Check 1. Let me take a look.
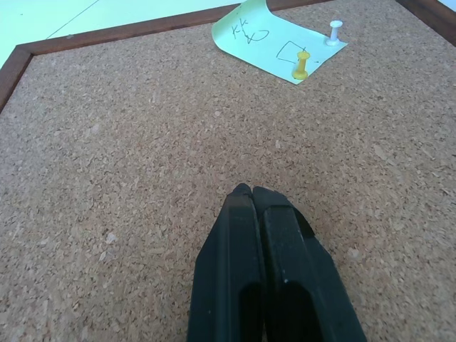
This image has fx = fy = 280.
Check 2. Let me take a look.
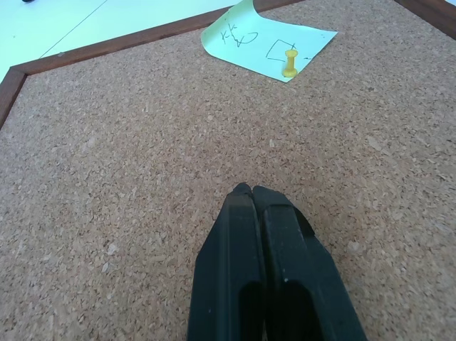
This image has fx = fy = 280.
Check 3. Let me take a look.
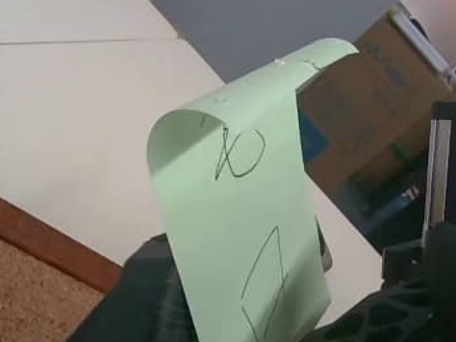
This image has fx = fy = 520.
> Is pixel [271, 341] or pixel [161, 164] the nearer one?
pixel [161, 164]
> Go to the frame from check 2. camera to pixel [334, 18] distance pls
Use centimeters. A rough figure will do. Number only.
18
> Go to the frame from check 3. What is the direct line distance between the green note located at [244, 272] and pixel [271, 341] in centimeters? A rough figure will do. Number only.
2
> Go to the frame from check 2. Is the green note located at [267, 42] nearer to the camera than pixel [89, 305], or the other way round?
pixel [89, 305]
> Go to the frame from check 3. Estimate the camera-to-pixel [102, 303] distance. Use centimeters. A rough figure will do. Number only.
7
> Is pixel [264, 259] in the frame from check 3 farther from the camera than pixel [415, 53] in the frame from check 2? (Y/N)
N.
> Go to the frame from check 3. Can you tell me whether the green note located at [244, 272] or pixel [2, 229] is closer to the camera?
green note located at [244, 272]
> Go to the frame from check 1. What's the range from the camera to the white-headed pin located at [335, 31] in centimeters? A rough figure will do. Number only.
16
